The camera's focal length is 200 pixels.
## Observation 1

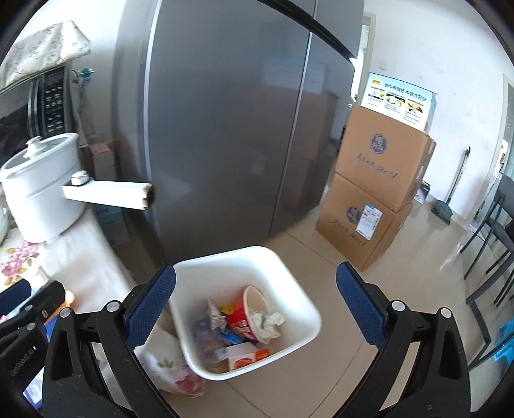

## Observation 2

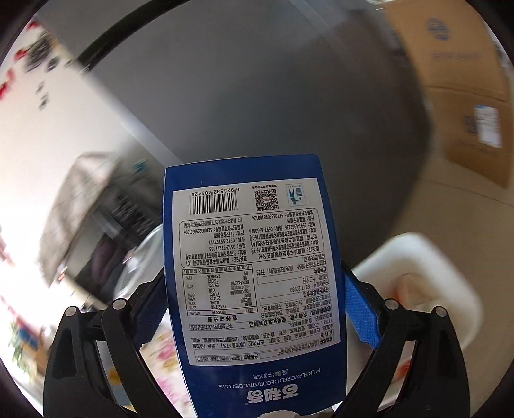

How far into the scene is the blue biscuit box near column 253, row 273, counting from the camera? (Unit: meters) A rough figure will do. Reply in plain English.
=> Around 0.09 m.
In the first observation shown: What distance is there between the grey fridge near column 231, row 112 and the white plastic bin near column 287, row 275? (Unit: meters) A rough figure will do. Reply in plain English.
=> 0.34 m
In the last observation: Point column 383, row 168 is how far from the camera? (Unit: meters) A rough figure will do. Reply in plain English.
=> Its depth is about 0.42 m.
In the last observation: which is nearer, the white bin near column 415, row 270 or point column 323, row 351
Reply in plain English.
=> I'd say point column 323, row 351.
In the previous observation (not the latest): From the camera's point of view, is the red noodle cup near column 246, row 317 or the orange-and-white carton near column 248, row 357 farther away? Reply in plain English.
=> I think the red noodle cup.
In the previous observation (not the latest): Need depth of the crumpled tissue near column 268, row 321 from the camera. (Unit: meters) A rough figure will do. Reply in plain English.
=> About 0.38 m from the camera.
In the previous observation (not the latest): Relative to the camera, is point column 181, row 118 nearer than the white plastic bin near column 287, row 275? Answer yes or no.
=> Yes.
